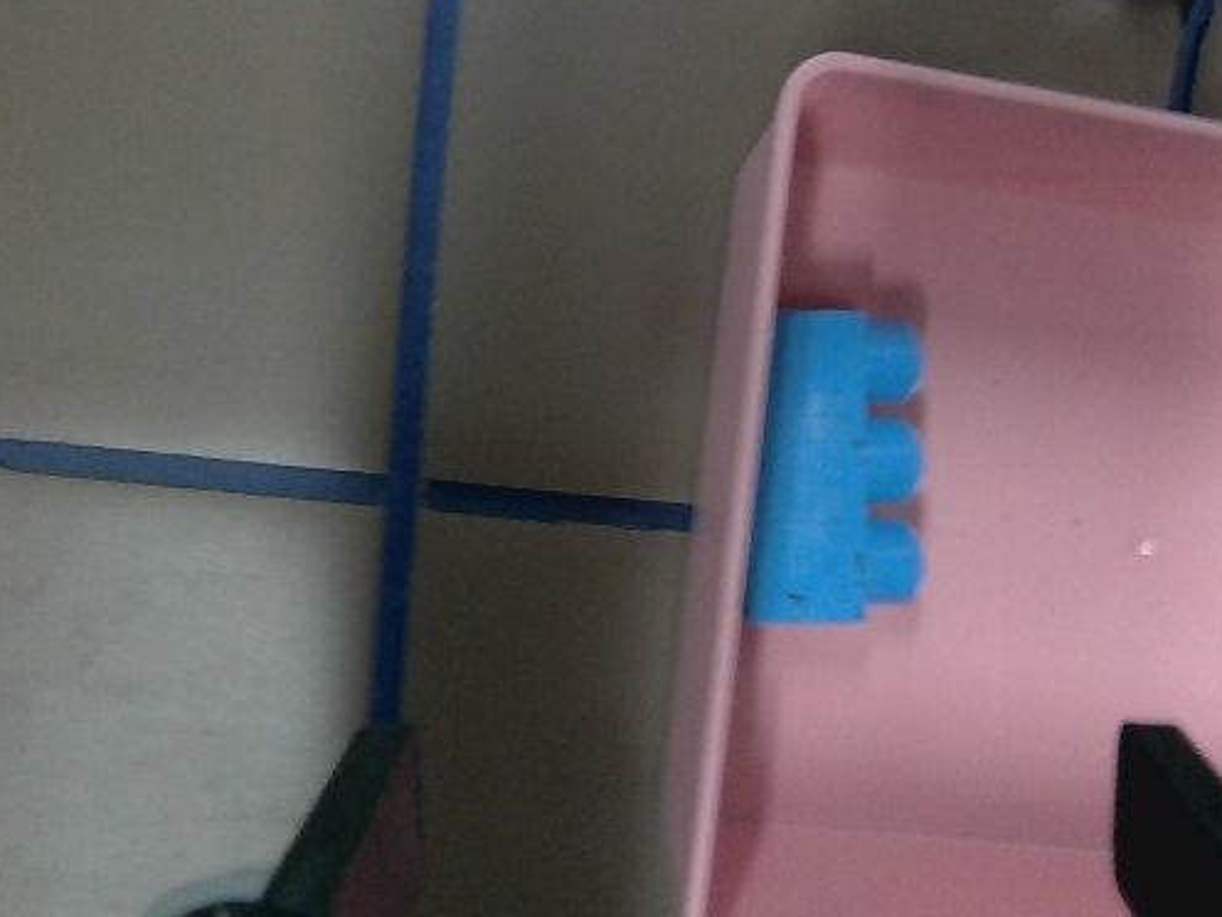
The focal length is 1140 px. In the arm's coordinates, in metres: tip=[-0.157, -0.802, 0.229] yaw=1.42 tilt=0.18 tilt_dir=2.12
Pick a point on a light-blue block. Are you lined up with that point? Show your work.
Light-blue block: at (831, 560)
Where the gripper would land: (639, 508)
Gap right in the image ≈ 0.055 m
Gap up in the image ≈ -0.012 m
Image right, in the arm's axes = (cos(yaw), sin(yaw)) = (cos(1.42), sin(1.42)) = (0.150, 0.989)
Image up, in the arm's axes = (-sin(yaw), cos(yaw)) = (-0.989, 0.150)
Move = gap right × image right + gap up × image up = 0.055 × (0.150, 0.989) + (-0.012) × (-0.989, 0.150) = (0.020, 0.053) m
New position = tip + move = (-0.157, -0.802) + (0.020, 0.053) = (-0.137, -0.749) m
Distance to move = √(0.020² + 0.053²) = 0.057 m
Lined up (within 0.02 m)? 0.057 ≥ 0.02, so no
